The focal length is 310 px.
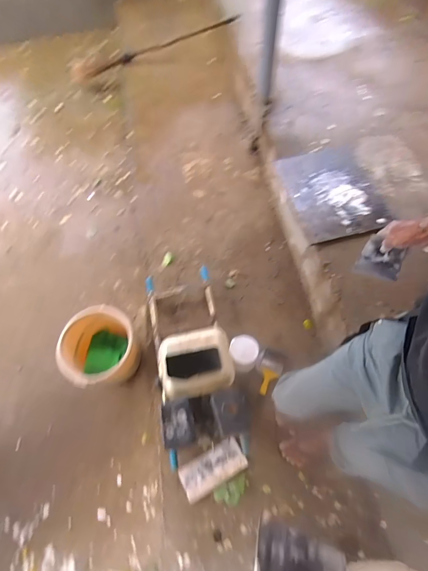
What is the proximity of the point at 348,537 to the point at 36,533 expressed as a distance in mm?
1195

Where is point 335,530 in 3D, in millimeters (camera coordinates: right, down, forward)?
(416, 839, 1079)

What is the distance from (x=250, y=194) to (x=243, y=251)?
366 mm

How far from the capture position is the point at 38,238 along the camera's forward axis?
1893 millimetres

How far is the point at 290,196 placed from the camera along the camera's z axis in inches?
55.83

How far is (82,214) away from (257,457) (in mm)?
1610

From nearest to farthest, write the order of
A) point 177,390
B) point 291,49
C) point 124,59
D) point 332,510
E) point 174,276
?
point 177,390 → point 332,510 → point 174,276 → point 291,49 → point 124,59

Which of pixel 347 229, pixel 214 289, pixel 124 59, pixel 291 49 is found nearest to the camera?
pixel 347 229

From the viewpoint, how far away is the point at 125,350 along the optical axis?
4.631ft

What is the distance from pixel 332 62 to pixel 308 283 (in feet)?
4.819

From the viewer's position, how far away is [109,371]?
131.7 cm

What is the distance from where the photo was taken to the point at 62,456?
1347 mm

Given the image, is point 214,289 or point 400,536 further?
point 214,289

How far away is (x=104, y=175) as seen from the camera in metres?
2.116

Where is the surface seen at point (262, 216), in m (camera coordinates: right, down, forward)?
(0.262, -0.369, 1.685)

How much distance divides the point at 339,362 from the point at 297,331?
2.566ft

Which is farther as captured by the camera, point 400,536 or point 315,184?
point 315,184

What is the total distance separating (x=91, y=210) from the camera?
191.7 centimetres

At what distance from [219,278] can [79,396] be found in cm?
81.6

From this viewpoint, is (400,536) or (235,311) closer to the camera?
(400,536)

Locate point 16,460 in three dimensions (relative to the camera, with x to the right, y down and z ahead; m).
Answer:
(-0.859, 0.759, 1.370)

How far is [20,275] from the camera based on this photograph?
6.189ft

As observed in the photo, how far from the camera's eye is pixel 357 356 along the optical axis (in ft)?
1.946
